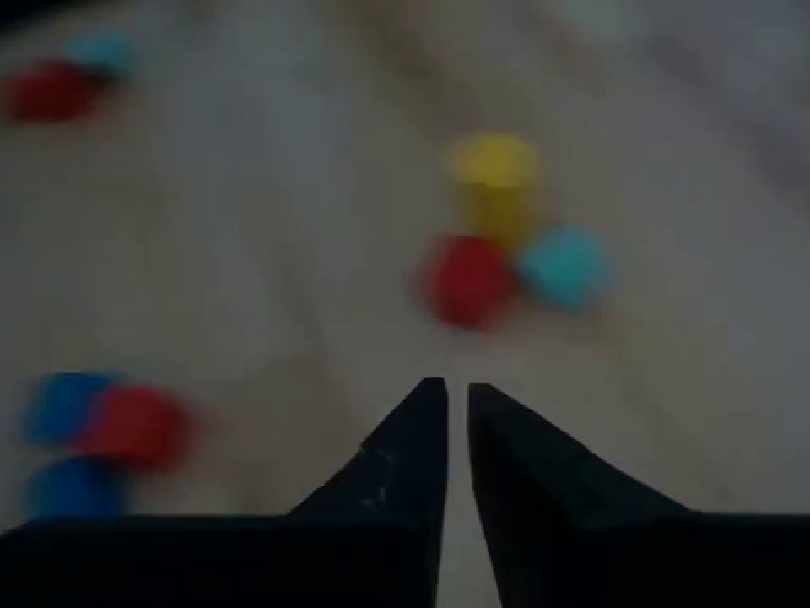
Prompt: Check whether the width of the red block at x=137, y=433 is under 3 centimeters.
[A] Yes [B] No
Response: [B] No

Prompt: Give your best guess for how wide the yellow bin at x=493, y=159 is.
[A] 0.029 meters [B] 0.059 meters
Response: [A] 0.029 meters

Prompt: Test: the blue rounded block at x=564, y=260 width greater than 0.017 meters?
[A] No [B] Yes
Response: [B] Yes

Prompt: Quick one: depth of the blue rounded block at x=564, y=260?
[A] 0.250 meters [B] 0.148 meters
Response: [A] 0.250 meters

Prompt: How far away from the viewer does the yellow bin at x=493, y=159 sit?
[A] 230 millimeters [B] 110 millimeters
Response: [A] 230 millimeters

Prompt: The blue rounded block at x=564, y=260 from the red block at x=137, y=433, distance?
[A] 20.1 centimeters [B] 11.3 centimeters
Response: [A] 20.1 centimeters

